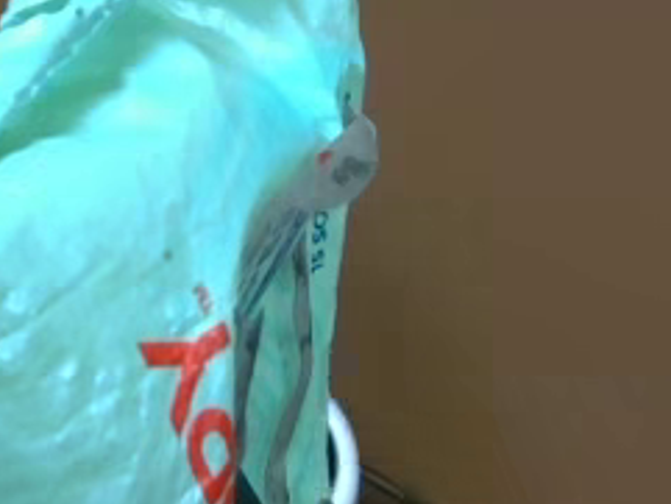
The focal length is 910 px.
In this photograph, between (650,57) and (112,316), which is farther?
(650,57)

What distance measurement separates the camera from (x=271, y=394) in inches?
3.65

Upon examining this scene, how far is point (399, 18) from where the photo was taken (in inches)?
8.87

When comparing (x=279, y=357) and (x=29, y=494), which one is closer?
(x=29, y=494)

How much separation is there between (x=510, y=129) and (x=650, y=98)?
0.03 metres

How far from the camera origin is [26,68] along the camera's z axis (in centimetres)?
6.0

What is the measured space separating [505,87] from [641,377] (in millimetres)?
100

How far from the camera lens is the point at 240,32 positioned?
7.8 centimetres

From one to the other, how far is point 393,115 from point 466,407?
110 millimetres

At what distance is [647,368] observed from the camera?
281 millimetres

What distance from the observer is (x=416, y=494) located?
0.35 metres

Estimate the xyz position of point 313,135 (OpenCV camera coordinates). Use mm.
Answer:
(-2, -10, 81)

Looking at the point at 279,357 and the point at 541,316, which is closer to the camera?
the point at 279,357

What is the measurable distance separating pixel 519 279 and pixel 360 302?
48 millimetres

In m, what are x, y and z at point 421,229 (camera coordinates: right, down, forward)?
(0.023, -0.007, 0.267)

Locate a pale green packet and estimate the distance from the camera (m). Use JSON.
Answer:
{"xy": [54, 304], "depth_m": 0.055}

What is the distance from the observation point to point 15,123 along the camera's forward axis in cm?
6.1

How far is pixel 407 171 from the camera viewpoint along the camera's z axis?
0.836ft
